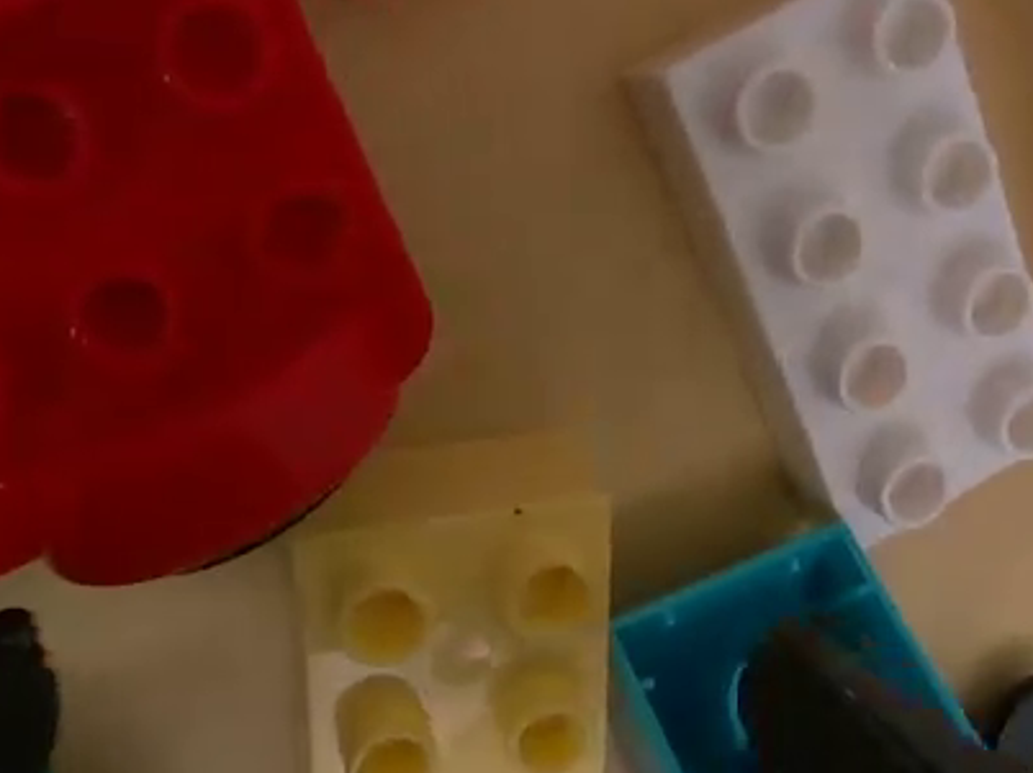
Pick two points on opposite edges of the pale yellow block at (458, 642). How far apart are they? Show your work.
True size ≈ 3.1 cm
Edge pixels: (307, 655), (604, 631)
Apparent size = √((604 - 307)² + (655 - 631)²) = 298 px
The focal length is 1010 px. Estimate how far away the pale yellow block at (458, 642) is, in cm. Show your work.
Depth = focal length · true size / apparent size = 1010 · 3.1 / 298 = 10.5 cm
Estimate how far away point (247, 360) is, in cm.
8.3
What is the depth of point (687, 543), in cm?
12.7
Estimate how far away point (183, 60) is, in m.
0.08
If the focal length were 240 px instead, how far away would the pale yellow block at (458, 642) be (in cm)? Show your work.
Depth = focal length · true size / apparent size = 240 · 3.1 / 298 = 2.5 cm
